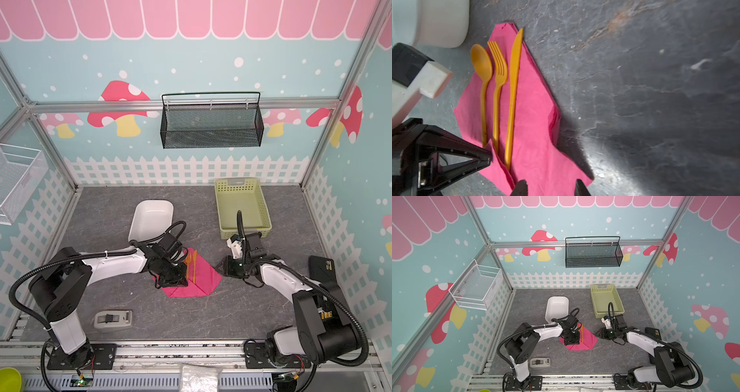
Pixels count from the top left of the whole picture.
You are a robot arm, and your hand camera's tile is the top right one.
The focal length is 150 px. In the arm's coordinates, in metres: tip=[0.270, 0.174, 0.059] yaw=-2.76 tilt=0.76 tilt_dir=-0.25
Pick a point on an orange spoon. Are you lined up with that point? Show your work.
Orange spoon: at (481, 66)
Spot straight below the gripper: (578, 166)
Gap right in the picture ~ -0.139 m
Gap up in the picture ~ 0.094 m
Picture right, in the arm's axes = (cos(yaw), sin(yaw)) = (cos(-2.76), sin(-2.76)) = (-0.928, -0.372)
Picture up, in the arm's axes = (-sin(yaw), cos(yaw)) = (0.372, -0.928)
Move = gap right * picture right + gap up * picture up = -0.139 * (-0.928, -0.372) + 0.094 * (0.372, -0.928) = (0.164, -0.036) m
New position = tip + move = (0.270, 0.174) + (0.164, -0.036) = (0.434, 0.138) m
Distance to move = sqrt(0.164**2 + (-0.036)**2) = 0.168 m
Lined up (within 0.02 m)? 0.168 >= 0.02, so no
